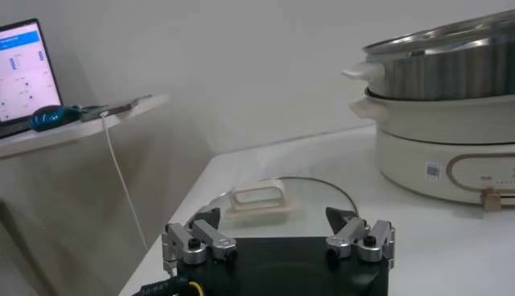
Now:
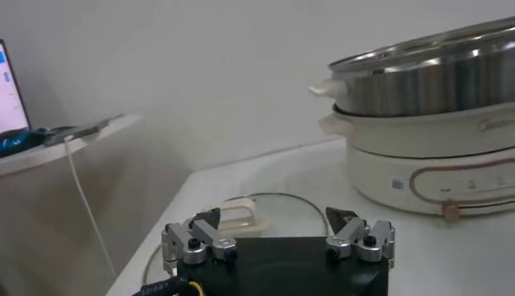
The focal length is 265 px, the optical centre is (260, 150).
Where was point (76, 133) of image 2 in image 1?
[111, 110]
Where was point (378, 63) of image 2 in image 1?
[419, 45]
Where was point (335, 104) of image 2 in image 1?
[368, 88]
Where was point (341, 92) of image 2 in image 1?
[378, 75]
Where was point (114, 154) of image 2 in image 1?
[139, 134]
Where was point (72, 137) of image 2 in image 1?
[108, 113]
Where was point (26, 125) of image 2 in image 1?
[58, 103]
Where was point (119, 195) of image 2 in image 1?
[143, 175]
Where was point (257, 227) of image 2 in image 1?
[285, 208]
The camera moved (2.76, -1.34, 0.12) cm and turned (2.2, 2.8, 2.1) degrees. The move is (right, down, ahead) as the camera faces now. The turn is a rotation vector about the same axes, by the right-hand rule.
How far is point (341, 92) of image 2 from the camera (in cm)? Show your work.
Match in image 1: (378, 75)
Lens distortion: small
With the camera's turn undone = (378, 75) rotated by (-2.2, -2.8, -2.1) degrees = (359, 83)
Shift in x = 359 - 341 = 18 px
Pixels from centre = 359 - 260 = 99 px
Depth = (focal length * move right - pixels from centre * move ahead) / shift = (265 * 2.76 - 99 * 0.12) / 18 = (731.4 - 11.88) / 18 = 719.52 / 18 = 40.0 cm
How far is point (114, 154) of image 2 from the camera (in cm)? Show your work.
Match in image 1: (139, 134)
Lens distortion: small
With the camera's turn undone = (139, 134) rotated by (-2.2, -2.8, -2.1) degrees = (123, 149)
Shift in x = 123 - 114 = 9 px, too small to triangulate
Depth: about 79.6 cm
